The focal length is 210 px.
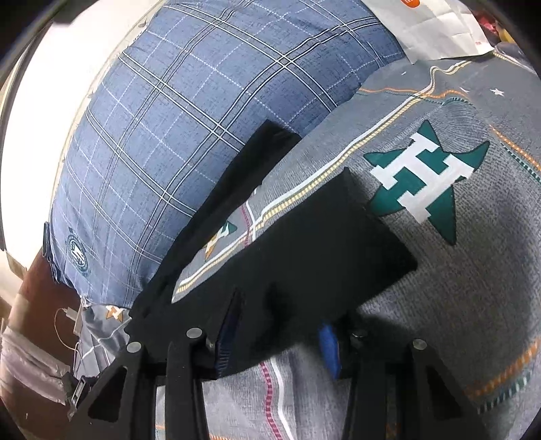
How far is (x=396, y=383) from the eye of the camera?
5.8 cm

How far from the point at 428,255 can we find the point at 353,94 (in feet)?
1.03

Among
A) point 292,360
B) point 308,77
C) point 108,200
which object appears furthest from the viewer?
point 108,200

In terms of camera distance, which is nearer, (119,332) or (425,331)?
(425,331)

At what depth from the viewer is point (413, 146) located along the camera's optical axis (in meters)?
0.12

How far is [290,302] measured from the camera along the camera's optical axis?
13.5 centimetres

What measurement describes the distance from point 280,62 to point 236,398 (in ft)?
1.37

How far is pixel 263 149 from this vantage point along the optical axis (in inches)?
11.92

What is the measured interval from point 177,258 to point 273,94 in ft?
1.06

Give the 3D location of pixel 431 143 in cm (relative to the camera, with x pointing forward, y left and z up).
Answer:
(10.8, -11.7, 6.9)

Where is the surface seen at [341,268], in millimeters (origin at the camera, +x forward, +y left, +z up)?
(119, -42, -19)

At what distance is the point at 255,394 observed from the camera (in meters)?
0.12

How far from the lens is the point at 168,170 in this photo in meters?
0.34

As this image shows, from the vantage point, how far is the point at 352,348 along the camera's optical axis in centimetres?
7.0

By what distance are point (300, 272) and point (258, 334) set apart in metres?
0.06

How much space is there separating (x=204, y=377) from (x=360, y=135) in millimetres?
222

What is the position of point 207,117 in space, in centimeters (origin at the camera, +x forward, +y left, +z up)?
(29.1, 10.7, 19.8)

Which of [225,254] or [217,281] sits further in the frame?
[225,254]

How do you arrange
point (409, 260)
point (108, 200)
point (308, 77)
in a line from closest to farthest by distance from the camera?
point (409, 260) → point (308, 77) → point (108, 200)

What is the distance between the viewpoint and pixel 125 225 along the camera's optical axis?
0.39 m

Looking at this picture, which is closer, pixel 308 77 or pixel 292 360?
pixel 292 360

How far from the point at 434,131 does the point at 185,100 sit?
1.170 feet

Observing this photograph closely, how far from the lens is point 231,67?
0.25m
